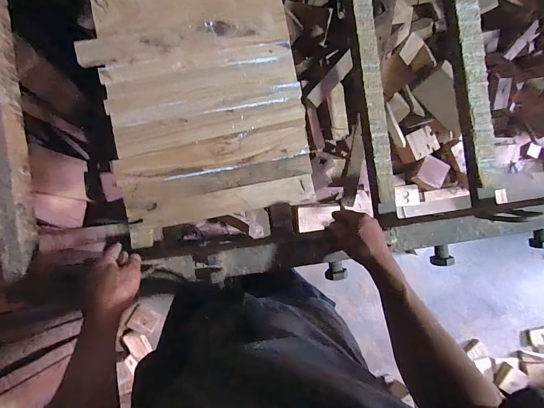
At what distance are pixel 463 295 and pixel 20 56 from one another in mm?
2009

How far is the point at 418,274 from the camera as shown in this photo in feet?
4.78

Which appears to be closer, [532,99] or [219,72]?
[219,72]

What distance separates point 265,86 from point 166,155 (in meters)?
0.26

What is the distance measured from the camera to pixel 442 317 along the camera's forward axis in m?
1.45

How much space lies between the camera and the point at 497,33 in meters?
1.24

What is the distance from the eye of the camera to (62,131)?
1184 mm

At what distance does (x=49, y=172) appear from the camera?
3.874 ft

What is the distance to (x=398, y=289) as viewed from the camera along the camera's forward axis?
461 mm

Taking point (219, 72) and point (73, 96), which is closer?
point (219, 72)

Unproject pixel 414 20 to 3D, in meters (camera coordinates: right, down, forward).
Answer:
(0.574, -0.744, 1.230)

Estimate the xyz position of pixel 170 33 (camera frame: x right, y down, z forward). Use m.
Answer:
(-0.207, -0.347, 0.621)

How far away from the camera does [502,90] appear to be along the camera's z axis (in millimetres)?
1228

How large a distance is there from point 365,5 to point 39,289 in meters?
1.32

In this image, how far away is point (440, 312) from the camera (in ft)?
4.76

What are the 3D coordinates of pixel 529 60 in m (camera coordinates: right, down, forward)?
(1.063, -0.595, 1.257)

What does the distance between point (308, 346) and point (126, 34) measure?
0.67 metres

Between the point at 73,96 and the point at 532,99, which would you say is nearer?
the point at 73,96

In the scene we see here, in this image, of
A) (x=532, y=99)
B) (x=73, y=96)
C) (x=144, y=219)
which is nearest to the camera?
(x=144, y=219)

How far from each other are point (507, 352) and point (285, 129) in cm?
161.2

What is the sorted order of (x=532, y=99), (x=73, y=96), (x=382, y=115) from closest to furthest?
(x=382, y=115) < (x=73, y=96) < (x=532, y=99)

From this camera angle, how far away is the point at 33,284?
1046 mm

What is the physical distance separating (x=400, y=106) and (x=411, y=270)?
0.76 meters
